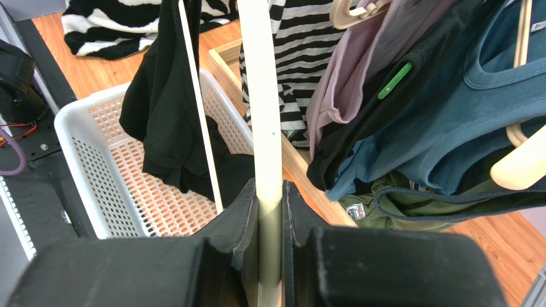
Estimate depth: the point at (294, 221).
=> 0.087 m
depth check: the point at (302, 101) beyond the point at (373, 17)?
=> Yep
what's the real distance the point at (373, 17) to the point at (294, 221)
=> 0.258 m
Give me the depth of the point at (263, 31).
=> 0.102 m
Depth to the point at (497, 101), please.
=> 0.241 m
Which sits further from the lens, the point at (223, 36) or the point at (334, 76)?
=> The point at (223, 36)
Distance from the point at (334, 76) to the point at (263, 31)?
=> 0.238 m
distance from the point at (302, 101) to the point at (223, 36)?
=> 0.296 m
